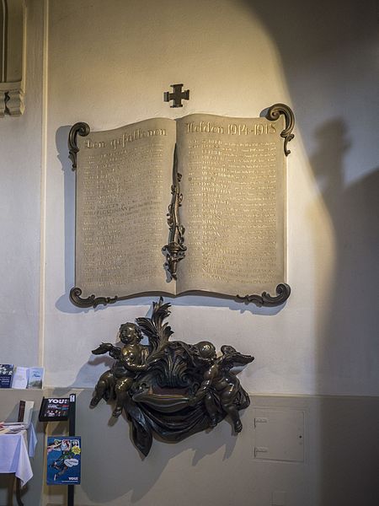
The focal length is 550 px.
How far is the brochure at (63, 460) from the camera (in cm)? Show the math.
Endpoints: (63, 436), (63, 484)
Actual size ≈ 28.5 cm
Apparent size = 484 - 436 = 48 px
Depth = focal length * actual size / apparent size = 550 * 28.5 / 48 = 326.6 cm
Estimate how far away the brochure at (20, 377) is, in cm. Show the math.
Endpoints: (20, 366), (20, 389)
Actual size ≈ 14.8 cm
Apparent size = 389 - 366 = 23 px
Depth = focal length * actual size / apparent size = 550 * 14.8 / 23 = 353.9 cm
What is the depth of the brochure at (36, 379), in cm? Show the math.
Endpoints: (35, 366), (35, 388)
Actual size ≈ 14.0 cm
Apparent size = 388 - 366 = 22 px
Depth = focal length * actual size / apparent size = 550 * 14.0 / 22 = 350.0 cm
